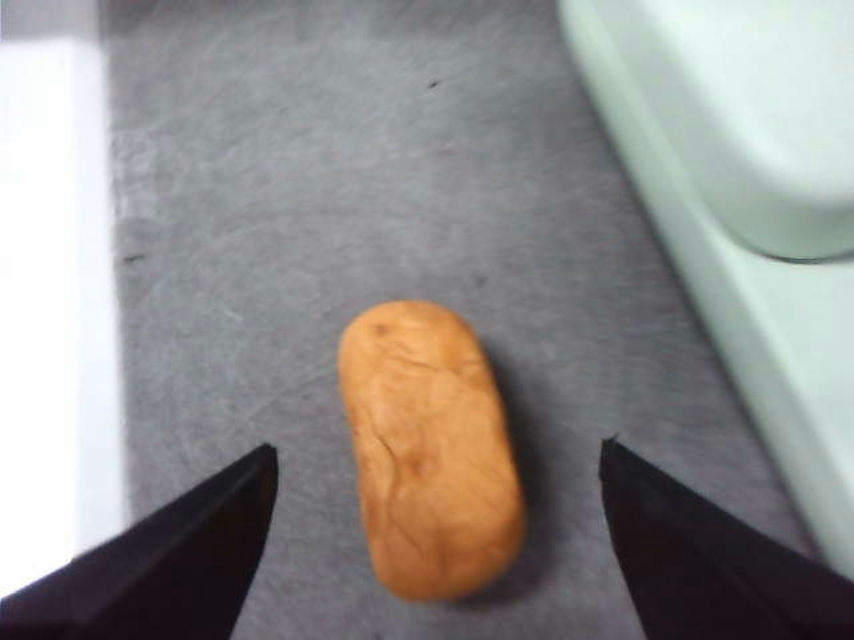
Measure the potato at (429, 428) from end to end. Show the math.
Real span ≈ 9.1 cm
Endpoints: (407, 300), (458, 597)
Apparent span = √((458 − 407)² + (597 − 300)²) = 301 px
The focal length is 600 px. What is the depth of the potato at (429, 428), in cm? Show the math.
Distance from the camera = focal length × real span ÷ apparent span = 600 × 9.1 ÷ 301 = 18.1 cm
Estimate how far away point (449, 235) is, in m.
0.258
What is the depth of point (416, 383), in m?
0.181
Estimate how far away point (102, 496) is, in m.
0.212
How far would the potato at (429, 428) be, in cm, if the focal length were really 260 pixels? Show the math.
Distance from the camera = focal length × real span ÷ apparent span = 260 × 9.1 ÷ 301 = 7.9 cm
